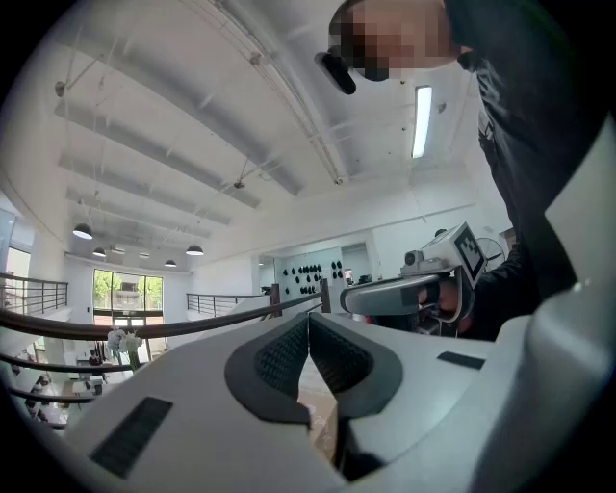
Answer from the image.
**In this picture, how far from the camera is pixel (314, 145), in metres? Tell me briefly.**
2.24 m from the camera.

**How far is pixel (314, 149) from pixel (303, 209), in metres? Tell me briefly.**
Straight line: 1.64 m.

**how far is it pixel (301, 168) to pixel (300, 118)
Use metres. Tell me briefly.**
~1.24 m

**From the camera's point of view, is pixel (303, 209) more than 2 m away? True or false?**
True.

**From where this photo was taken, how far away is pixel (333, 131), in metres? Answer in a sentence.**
Pixel (333, 131) sits about 2.10 m away.

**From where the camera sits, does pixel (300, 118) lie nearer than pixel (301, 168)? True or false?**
True.

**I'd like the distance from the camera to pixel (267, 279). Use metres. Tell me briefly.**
Close to 6.58 m.

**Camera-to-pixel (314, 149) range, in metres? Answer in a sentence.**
Pixel (314, 149) sits about 2.30 m away.

